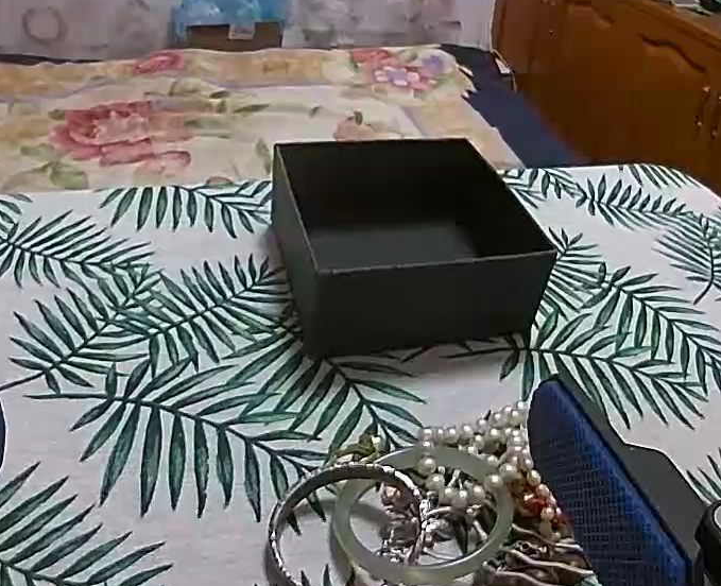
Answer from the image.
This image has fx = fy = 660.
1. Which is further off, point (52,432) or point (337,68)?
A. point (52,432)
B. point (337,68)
B
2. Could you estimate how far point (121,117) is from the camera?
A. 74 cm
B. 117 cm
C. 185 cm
B
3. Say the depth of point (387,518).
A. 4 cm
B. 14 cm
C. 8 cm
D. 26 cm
D
